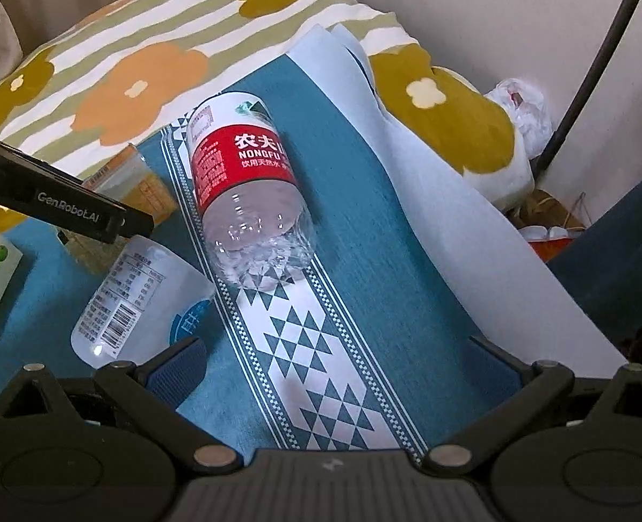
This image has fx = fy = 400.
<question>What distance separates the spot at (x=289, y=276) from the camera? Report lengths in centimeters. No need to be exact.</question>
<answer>About 25 cm.</answer>
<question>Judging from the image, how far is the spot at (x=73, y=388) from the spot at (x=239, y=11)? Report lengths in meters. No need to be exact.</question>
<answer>About 0.89 m.</answer>
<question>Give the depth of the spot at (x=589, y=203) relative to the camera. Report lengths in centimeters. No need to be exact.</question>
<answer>About 65 cm.</answer>
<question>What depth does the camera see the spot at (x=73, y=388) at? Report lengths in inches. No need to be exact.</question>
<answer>About 3 in.</answer>
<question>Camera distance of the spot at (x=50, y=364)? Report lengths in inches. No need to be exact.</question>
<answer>About 9 in.</answer>
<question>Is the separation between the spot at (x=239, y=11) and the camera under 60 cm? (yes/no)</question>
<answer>No.</answer>
